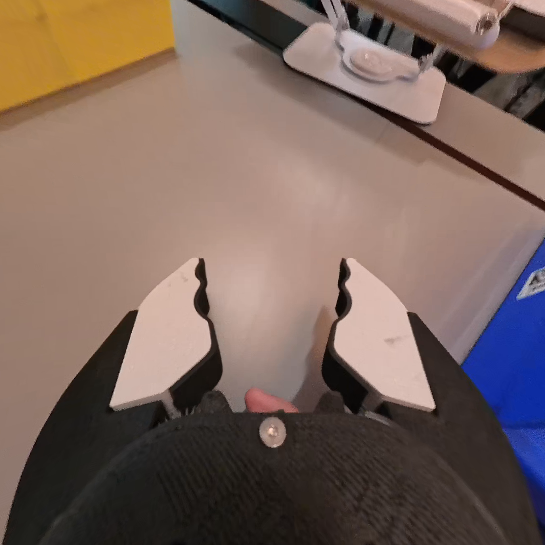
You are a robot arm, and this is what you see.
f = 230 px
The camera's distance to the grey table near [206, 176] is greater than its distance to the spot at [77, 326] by 7 cm.
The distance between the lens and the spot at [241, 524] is 4 cm.
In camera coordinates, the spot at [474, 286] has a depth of 20 cm.
